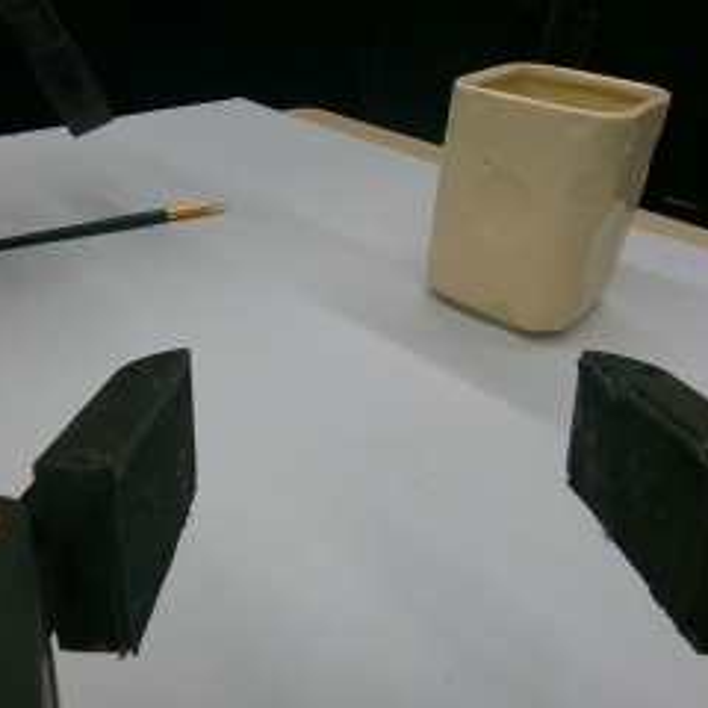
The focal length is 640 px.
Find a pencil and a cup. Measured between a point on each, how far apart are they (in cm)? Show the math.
Pencil: pixel (193, 210), depth: about 41.7 cm
Cup: pixel (553, 128), depth: about 26.0 cm
Offset in the image plane: about 17.9 cm
Depth offset = 41.7 - 26.0 = 15.7 cm
Distance = sqrt(offset in the image plane^2 + depth offset^2) = sqrt(17.9^2 + 15.7^2) = 23.8 cm
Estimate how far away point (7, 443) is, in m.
0.239
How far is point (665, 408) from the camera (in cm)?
7.9
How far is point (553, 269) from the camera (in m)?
0.289
